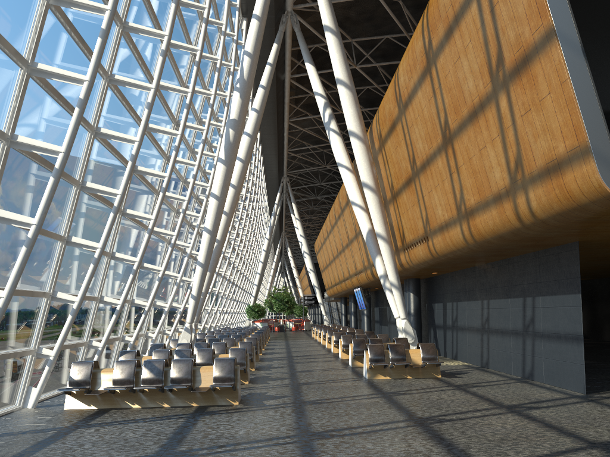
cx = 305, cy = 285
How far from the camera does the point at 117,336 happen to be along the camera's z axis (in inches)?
601

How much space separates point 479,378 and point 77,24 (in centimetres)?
1145

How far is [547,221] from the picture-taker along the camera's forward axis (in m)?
8.52

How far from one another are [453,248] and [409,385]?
3515mm

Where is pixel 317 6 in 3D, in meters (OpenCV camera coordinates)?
(0.59, -13.55, 25.46)

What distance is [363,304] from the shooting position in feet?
95.5

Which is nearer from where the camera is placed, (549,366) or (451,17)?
(451,17)

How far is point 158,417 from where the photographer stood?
29.1 ft

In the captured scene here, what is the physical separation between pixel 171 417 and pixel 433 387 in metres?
5.88

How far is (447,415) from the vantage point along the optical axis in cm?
858

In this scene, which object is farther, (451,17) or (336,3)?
(336,3)

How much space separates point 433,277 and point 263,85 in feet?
33.7

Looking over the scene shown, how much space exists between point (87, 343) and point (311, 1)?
65.7 ft

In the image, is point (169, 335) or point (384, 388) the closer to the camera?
point (384, 388)

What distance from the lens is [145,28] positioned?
10566 mm

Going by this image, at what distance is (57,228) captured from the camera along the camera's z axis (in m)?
9.95

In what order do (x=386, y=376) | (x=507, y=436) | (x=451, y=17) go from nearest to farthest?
(x=507, y=436) → (x=451, y=17) → (x=386, y=376)

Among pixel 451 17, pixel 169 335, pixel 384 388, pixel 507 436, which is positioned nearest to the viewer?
pixel 507 436

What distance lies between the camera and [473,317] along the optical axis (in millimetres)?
16201

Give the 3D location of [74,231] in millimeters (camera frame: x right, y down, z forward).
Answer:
(-4709, -1099, 10743)

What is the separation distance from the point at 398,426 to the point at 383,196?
11307 mm

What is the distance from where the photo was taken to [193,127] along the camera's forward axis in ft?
52.3

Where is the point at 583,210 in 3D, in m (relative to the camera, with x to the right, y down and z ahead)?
(4.00, -1.08, 7.55)
